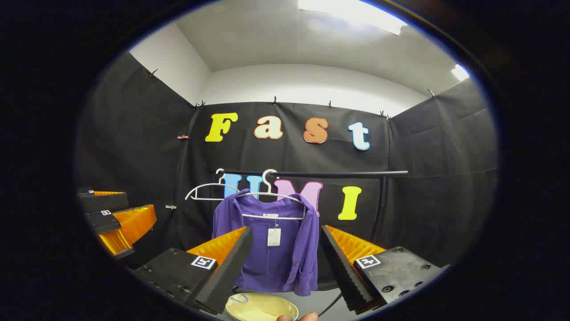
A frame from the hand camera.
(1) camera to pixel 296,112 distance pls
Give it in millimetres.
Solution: 1138mm.
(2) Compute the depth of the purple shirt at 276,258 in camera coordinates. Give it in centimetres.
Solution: 45.9cm.
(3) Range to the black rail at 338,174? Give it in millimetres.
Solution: 353mm.
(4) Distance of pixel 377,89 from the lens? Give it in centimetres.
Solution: 138.0cm.
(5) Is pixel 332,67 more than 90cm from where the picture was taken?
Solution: Yes.
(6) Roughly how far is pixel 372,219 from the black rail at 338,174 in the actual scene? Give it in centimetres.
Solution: 95.6cm.
